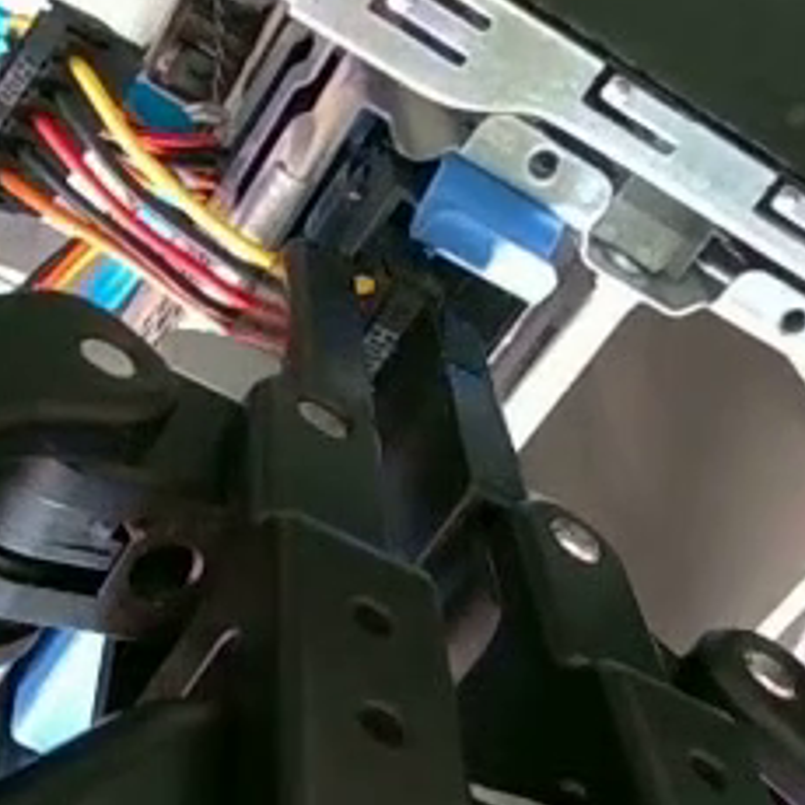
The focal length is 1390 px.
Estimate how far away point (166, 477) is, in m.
0.11
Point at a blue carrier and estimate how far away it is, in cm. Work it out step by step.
Location: (481, 229)
Edge pixels: (420, 192), (557, 263)
Size in pixels = sqrt((557 - 420)^2 + (263 - 192)^2) = 154 px
Actual size: about 1.7 cm
Depth = focal length * actual size / size in pixels = 1390 * 1.7 / 154 = 15.3 cm
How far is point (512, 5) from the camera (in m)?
0.13
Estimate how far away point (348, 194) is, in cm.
16.4
